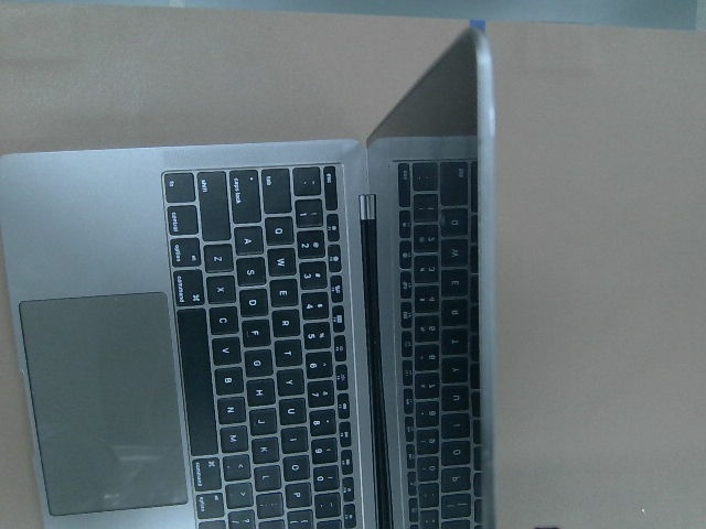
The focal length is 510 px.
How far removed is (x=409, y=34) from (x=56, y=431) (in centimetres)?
32.2

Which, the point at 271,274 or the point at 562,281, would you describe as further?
the point at 562,281

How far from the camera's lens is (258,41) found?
306 mm

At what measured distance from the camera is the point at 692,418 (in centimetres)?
36.4

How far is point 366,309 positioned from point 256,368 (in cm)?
7.8

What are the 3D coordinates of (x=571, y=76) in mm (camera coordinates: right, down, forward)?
(139, -121, 325)

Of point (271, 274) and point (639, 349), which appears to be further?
point (639, 349)

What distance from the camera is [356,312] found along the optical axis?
0.32 m

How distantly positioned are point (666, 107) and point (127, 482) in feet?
1.37

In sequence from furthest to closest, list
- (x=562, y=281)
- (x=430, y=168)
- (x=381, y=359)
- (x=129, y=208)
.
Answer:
(x=562, y=281)
(x=381, y=359)
(x=129, y=208)
(x=430, y=168)

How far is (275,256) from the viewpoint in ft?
1.01

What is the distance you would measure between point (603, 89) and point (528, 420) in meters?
0.23

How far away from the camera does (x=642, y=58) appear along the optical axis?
327mm

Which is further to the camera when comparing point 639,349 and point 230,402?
point 639,349

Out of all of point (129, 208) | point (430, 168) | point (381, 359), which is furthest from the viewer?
point (381, 359)

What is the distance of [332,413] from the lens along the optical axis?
32.6 cm

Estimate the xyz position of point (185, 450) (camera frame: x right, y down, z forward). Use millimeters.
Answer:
(-104, 114, 318)

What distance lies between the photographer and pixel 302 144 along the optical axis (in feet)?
1.01

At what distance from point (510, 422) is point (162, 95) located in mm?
309

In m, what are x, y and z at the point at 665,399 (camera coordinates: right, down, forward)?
(0.221, 0.094, 0.361)

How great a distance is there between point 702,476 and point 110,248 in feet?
1.43

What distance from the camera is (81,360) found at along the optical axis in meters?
0.30

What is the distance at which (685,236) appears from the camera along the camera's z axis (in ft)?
1.13
